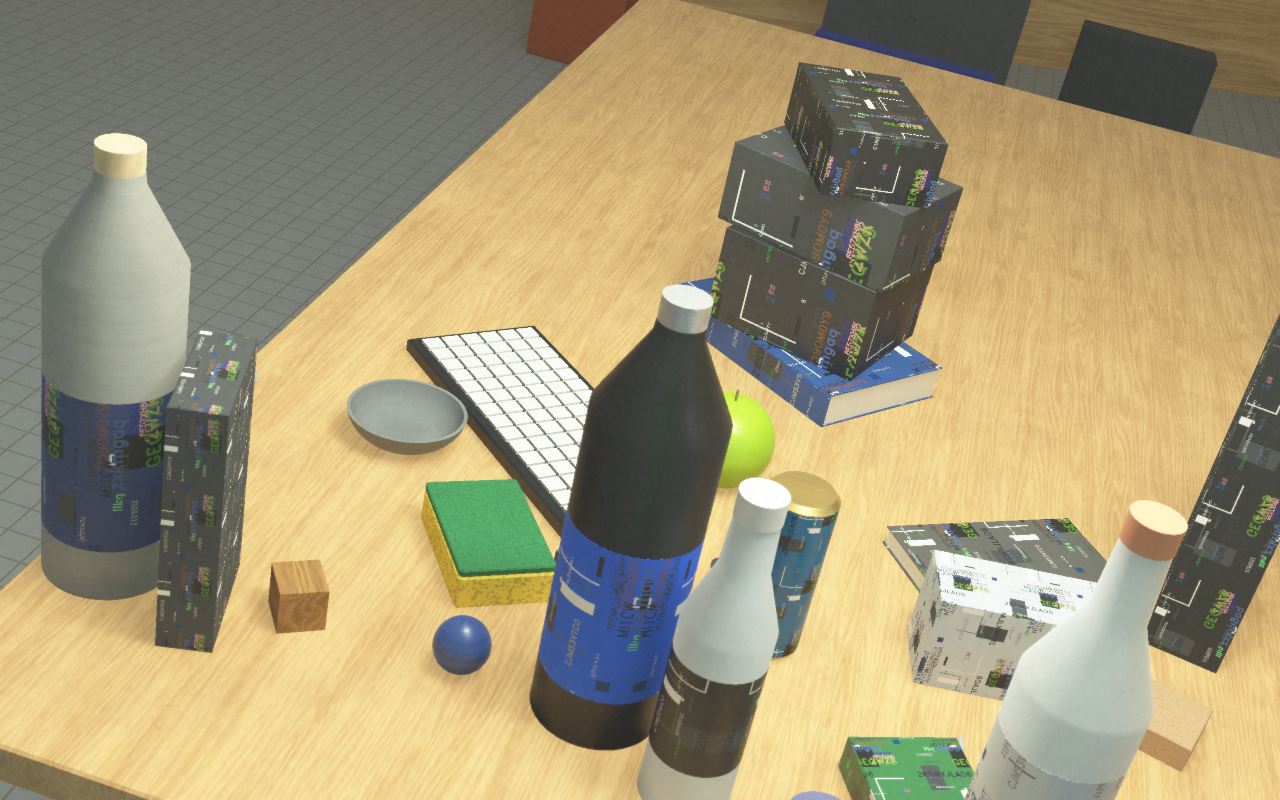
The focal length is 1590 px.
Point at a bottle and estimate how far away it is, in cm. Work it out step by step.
Location: (718, 659)
Endpoints: (675, 632), (771, 656)
Span in the image = sqrt((771 - 675)**2 + (656 - 632)**2) = 99 px
True span ~ 5.8 cm
Distance = focal length * true span / span in the image = 1590 * 5.8 / 99 = 93.2 cm
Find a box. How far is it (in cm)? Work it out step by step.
Location: (984, 621)
Endpoints: (983, 696), (1010, 565)
Span in the image = sqrt((1010 - 983)**2 + (696 - 565)**2) = 134 px
True span ~ 9.6 cm
Distance = focal length * true span / span in the image = 1590 * 9.6 / 134 = 113.9 cm
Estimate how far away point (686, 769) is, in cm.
96.6
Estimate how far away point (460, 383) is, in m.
1.363
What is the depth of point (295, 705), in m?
1.012
